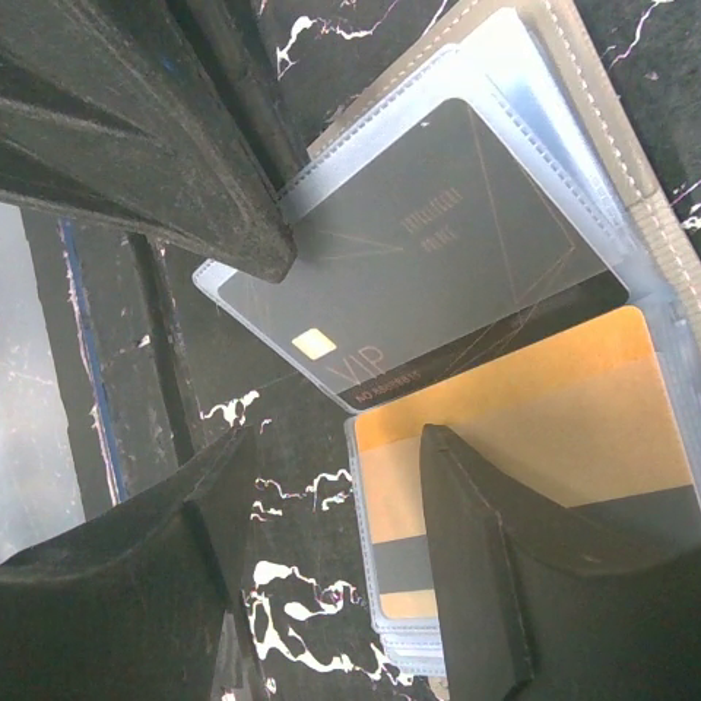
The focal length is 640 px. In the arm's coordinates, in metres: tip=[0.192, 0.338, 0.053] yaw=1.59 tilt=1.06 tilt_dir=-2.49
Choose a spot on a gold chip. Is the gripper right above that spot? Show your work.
Gold chip: pixel (314, 343)
Going straight down, the gripper lands at: (383, 417)
Error right in the picture ≈ -0.013 m
Error up in the picture ≈ 0.019 m
Picture right, in the arm's axes = (cos(yaw), sin(yaw)) = (cos(1.59), sin(1.59)) = (-0.019, 1.000)
Picture up, in the arm's axes = (-sin(yaw), cos(yaw)) = (-1.000, -0.019)
Move = error right * picture right + error up * picture up = -0.013 * (-0.019, 1.000) + 0.019 * (-1.000, -0.019) = (-0.019, -0.013) m
New position = tip + move = (0.192, 0.338) + (-0.019, -0.013) = (0.173, 0.325) m
Length of the move = sqrt((-0.019)^2 + (-0.013)^2) = 0.023 m
Lined up (within 0.02 m)? 0.023 >= 0.02, so no
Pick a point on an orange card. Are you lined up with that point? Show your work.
Orange card: pixel (558, 409)
Going straight down, the gripper lands at: (383, 417)
Error right in the picture ≈ 0.051 m
Error up in the picture ≈ 0.008 m
Picture right, in the arm's axes = (cos(yaw), sin(yaw)) = (cos(1.59), sin(1.59)) = (-0.019, 1.000)
Picture up, in the arm's axes = (-sin(yaw), cos(yaw)) = (-1.000, -0.019)
Move = error right * picture right + error up * picture up = 0.051 * (-0.019, 1.000) + 0.008 * (-1.000, -0.019) = (-0.009, 0.051) m
New position = tip + move = (0.192, 0.338) + (-0.009, 0.051) = (0.183, 0.389) m
Length of the move = sqrt((-0.009)^2 + 0.051^2) = 0.052 m
Lined up (within 0.02 m)? 0.052 >= 0.02, so no
